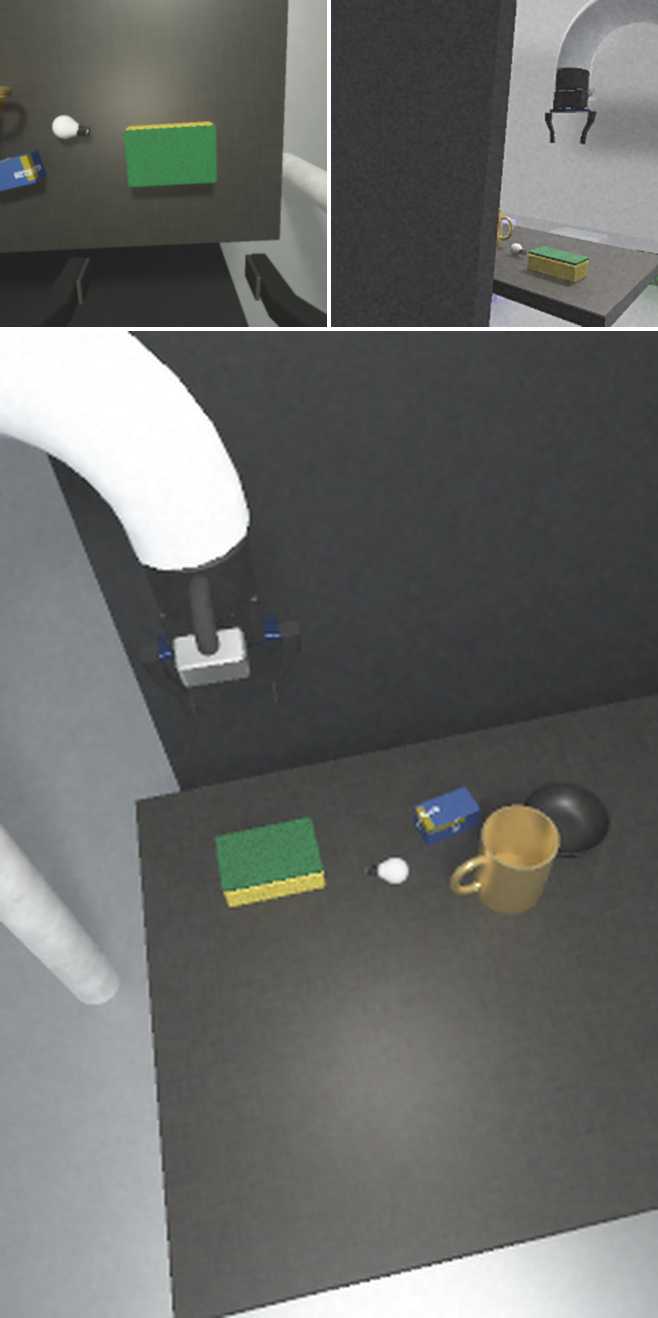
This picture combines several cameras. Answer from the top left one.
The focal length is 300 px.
[request] Is point (91, 305) or point (148, 3) the nearer one?
[reply] The closer one is point (148, 3).
[request] Give me the range from the camera to the box @ (12, 172). In millimetres, please.
[reply] About 376 mm.
[request] Need depth of the bulb @ (69, 128) from the camera. In millimetres, please.
[reply] 372 mm from the camera.
